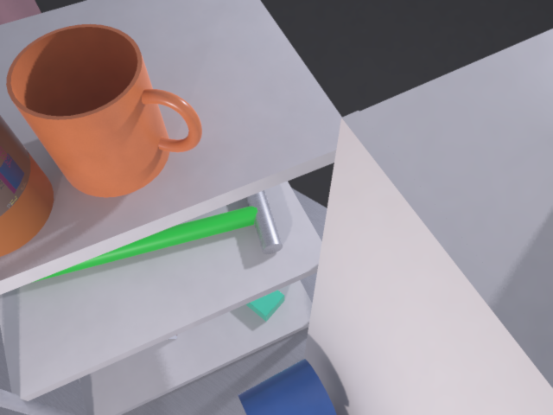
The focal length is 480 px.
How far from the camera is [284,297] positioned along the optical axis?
2.761 feet

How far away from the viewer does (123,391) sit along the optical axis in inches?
30.15

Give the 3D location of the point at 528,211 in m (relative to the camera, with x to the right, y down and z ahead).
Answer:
(0.117, 0.002, 0.221)

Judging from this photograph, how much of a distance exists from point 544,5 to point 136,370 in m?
2.483

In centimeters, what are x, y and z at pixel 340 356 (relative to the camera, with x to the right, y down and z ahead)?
(6.5, 15.3, 49.0)

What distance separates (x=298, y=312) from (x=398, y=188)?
630mm

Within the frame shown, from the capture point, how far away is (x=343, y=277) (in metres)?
0.365

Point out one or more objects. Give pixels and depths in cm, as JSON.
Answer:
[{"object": "hammer", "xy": [198, 231], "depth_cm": 60.9}, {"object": "mug", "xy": [108, 133], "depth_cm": 31.7}]

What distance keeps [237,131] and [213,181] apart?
5.4cm

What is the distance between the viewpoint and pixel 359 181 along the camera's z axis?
263 millimetres

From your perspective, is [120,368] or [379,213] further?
[120,368]

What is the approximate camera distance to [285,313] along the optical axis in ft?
2.714

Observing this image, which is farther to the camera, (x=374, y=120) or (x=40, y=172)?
(x=40, y=172)

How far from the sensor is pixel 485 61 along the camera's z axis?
0.271 metres

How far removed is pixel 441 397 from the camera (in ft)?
0.937

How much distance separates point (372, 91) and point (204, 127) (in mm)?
1744

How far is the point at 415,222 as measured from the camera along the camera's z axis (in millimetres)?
225

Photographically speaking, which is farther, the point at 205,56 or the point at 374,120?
the point at 205,56
